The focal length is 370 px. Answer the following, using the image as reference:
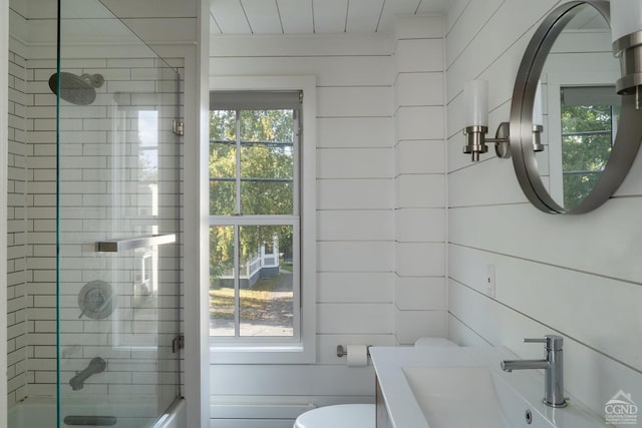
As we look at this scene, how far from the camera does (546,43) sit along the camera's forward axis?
100 centimetres

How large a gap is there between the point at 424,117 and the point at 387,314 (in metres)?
1.10

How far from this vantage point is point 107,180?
1.32 metres

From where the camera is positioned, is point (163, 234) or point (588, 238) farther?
point (163, 234)

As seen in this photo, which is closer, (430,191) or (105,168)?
(105,168)

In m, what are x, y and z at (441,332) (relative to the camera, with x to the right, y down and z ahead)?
(0.63, 0.61, 1.94)

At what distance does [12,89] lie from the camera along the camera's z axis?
149cm

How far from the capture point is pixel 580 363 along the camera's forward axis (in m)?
0.90

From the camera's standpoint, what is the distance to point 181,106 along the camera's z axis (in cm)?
174

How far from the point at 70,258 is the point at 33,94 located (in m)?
0.83

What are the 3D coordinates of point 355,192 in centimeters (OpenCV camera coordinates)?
(20, -12, 214)

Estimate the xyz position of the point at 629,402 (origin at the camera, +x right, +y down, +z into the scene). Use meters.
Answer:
(0.62, 0.38, 0.75)

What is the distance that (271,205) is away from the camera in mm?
2197

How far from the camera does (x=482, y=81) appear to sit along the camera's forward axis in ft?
4.17

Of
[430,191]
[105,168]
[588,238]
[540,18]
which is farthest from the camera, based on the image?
[430,191]

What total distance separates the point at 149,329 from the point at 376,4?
1830 millimetres

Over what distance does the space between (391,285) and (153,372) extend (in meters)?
1.26

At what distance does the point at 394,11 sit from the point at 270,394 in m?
2.18

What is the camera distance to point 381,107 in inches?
84.3

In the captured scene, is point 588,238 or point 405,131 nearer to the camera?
point 588,238

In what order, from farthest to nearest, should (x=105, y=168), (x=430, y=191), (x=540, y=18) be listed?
(x=430, y=191) → (x=105, y=168) → (x=540, y=18)

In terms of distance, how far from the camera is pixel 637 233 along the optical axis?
2.38 feet

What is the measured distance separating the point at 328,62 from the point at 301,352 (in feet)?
5.44
